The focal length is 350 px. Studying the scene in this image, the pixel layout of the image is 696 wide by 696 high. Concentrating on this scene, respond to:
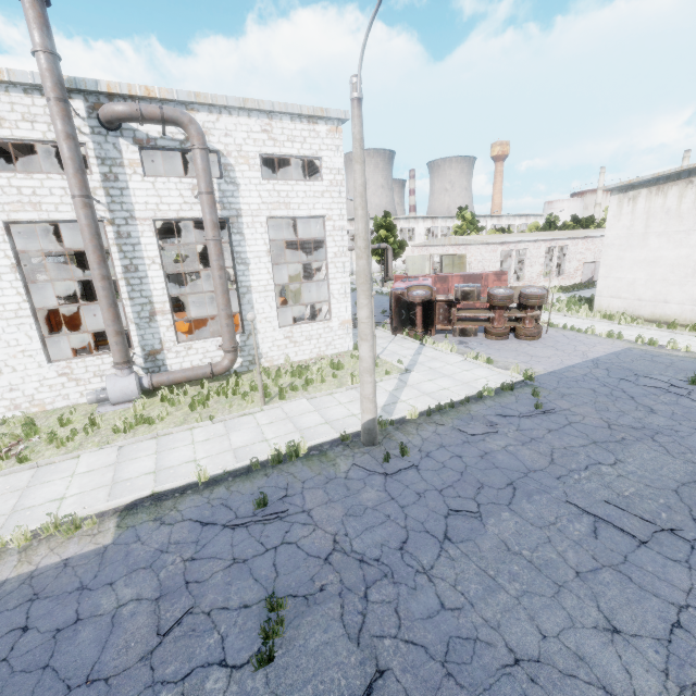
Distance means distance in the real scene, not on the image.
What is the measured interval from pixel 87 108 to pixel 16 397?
10.8 m

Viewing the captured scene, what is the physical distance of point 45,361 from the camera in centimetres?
1317

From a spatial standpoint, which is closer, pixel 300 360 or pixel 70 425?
pixel 70 425

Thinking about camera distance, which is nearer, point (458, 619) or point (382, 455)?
point (458, 619)

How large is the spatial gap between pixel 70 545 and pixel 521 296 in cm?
1979

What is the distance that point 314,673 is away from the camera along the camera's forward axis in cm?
466

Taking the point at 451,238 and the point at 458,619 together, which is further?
the point at 451,238

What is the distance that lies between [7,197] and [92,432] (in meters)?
8.41

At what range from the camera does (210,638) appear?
520cm

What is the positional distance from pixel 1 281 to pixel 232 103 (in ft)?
34.7

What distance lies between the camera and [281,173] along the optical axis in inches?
939

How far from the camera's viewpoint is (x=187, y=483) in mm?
8680

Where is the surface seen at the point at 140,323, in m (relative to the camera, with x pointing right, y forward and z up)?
(-8.51, 14.29, 1.00)

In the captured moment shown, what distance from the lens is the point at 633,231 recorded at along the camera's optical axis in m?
21.2

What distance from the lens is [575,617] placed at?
522 centimetres

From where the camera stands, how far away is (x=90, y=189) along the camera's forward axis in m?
12.6

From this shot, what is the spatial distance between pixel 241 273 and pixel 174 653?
1330 cm

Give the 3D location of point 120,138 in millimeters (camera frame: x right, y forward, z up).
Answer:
(-8281, 12648, 7609)

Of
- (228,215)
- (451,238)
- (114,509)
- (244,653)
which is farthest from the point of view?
(451,238)

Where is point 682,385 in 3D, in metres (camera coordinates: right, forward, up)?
(12.00, 12.48, -1.35)

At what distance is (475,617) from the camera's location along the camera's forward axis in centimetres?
530

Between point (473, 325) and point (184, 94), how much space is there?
1712 centimetres

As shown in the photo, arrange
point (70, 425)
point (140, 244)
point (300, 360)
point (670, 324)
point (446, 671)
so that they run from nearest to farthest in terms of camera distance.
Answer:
point (446, 671)
point (70, 425)
point (140, 244)
point (300, 360)
point (670, 324)
